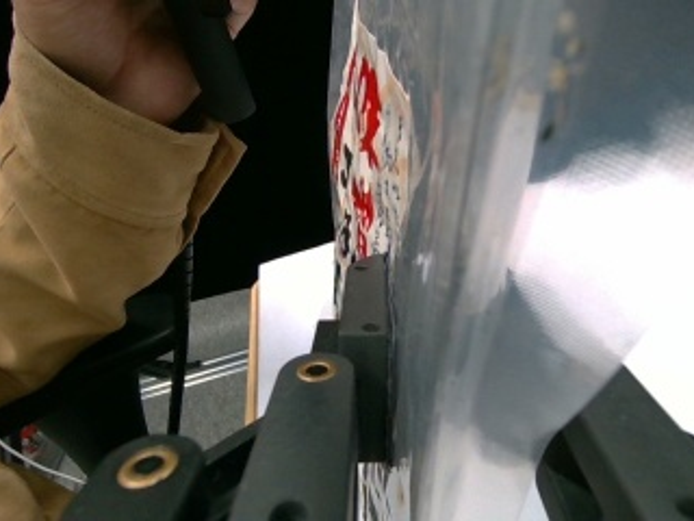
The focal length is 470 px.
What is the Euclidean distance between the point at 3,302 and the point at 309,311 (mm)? Roughly 204 millimeters.
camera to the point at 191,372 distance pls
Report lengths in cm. Roughly 138.7 centimeters.
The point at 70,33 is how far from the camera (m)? Roughly 0.226 meters.
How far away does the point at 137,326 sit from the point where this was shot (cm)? Roughly 41.2 centimeters.
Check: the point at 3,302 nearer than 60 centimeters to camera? Yes.
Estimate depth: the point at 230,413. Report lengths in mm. Roughly 1222 millimeters.
